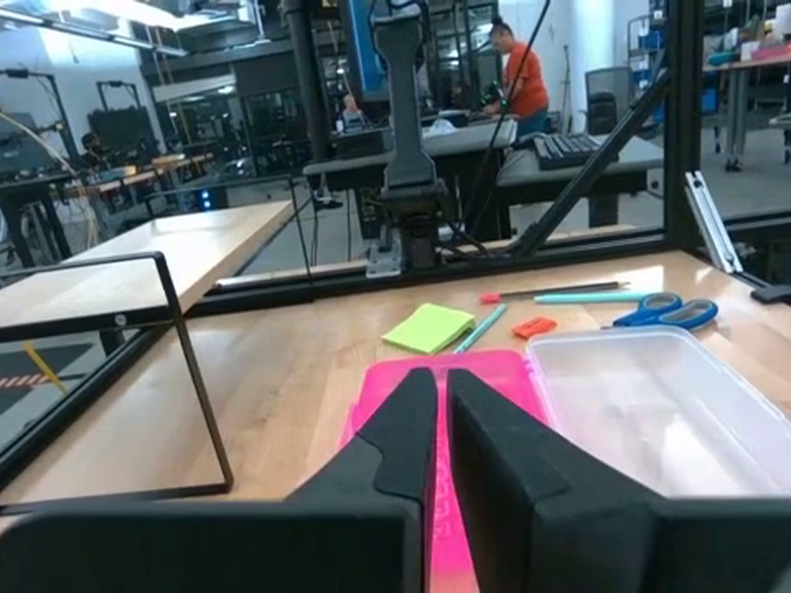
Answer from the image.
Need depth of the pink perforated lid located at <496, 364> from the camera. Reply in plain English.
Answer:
The picture puts the pink perforated lid located at <496, 364> at a depth of 456 mm.
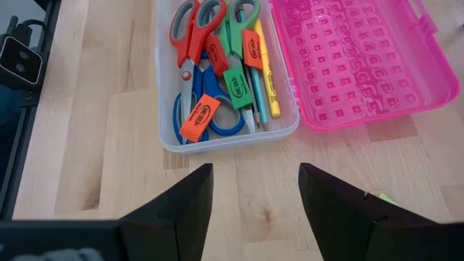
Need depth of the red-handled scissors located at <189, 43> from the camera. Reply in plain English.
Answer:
The picture puts the red-handled scissors located at <189, 43> at a depth of 274 mm.
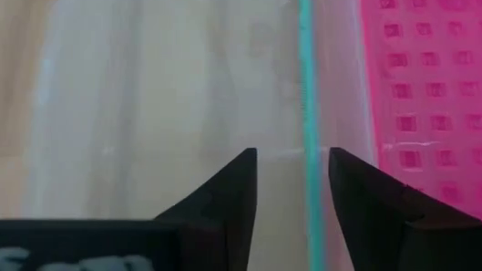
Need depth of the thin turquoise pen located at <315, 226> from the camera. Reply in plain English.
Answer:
The picture puts the thin turquoise pen located at <315, 226> at a depth of 135 mm.
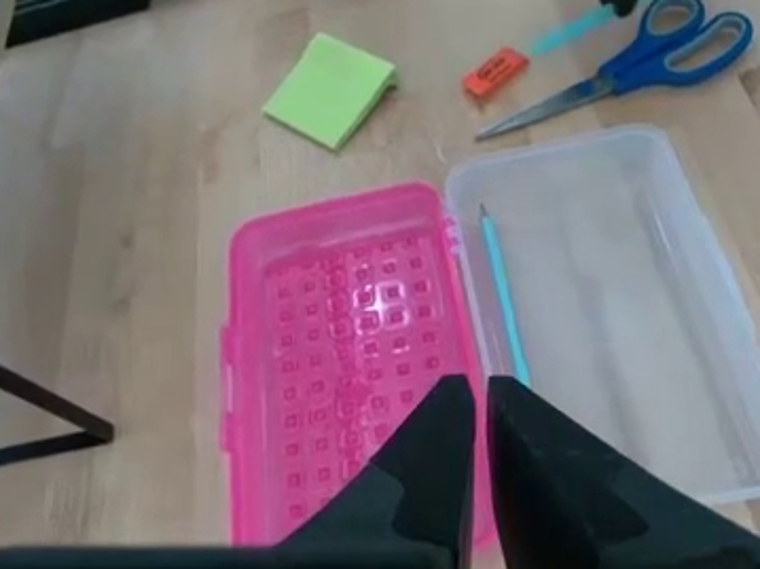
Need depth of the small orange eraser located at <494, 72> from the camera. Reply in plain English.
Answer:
The picture puts the small orange eraser located at <494, 72> at a depth of 480 mm.
